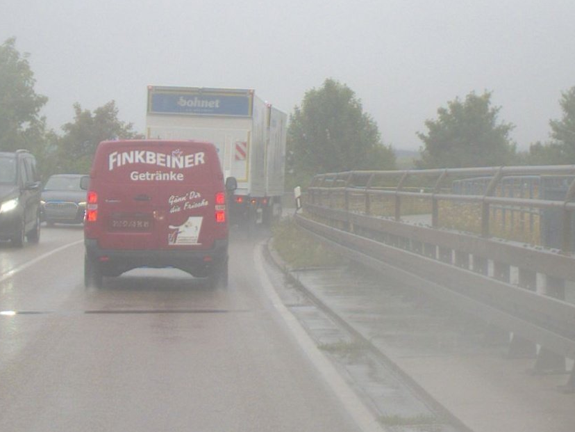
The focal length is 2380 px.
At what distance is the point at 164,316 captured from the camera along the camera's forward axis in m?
29.3

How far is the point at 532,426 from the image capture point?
12.9m

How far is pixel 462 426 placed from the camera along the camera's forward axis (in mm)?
13797

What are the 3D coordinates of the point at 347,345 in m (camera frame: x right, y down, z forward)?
(0.49, 1.05, 19.53)

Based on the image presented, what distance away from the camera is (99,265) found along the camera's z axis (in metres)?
29.3

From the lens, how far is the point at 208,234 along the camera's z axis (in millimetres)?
29361

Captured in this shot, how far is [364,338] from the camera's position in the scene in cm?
1961

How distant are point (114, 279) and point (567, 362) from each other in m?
14.0

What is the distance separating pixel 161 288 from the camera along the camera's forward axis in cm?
2935

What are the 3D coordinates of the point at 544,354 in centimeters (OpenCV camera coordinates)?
(186, 100, 1738)

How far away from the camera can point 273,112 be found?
55574 millimetres

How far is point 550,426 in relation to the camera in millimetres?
12756

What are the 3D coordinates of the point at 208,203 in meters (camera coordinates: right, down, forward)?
(-0.97, -0.15, 29.35)
